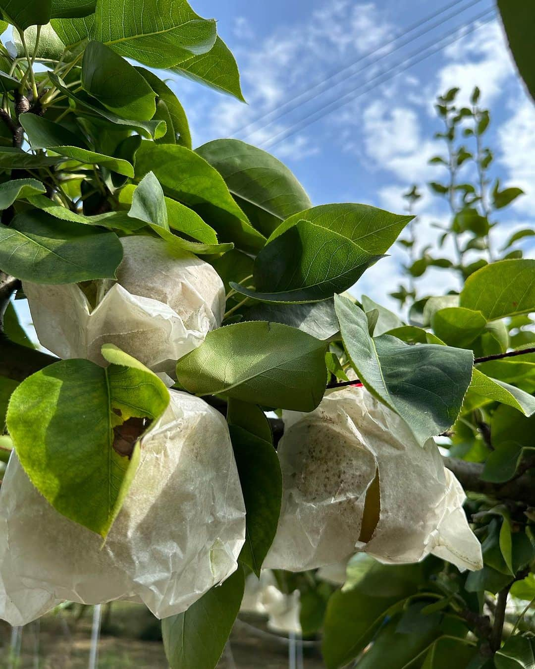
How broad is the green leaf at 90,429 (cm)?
Approximately 7.2 cm
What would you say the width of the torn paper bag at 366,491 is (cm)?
Approximately 15.0 cm
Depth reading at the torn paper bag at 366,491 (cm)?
Approximately 63.2 cm
